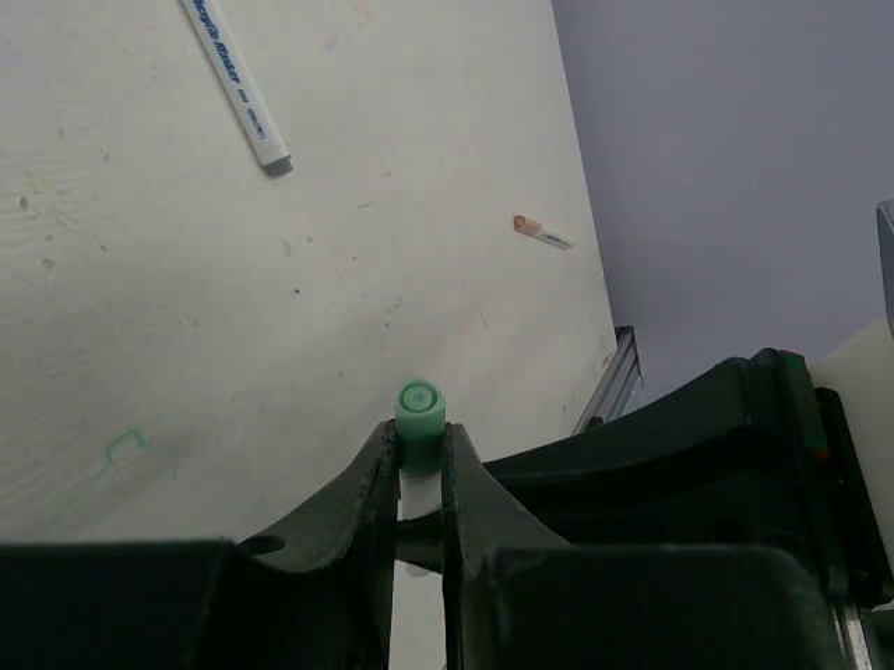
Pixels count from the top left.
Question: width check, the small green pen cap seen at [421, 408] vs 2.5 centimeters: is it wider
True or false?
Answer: false

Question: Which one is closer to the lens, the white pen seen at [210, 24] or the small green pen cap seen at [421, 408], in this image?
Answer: the small green pen cap

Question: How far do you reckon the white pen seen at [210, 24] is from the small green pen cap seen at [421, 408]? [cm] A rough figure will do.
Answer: 19 centimeters

